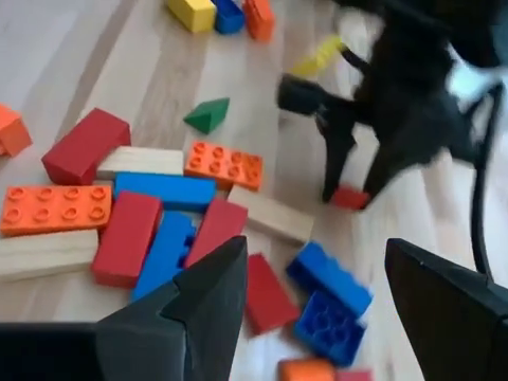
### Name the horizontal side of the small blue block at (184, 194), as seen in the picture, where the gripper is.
right

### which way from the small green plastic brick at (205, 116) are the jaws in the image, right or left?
right

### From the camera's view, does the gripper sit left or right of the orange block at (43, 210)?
right

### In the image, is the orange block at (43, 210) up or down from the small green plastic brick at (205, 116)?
down

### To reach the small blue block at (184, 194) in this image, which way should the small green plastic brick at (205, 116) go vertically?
down

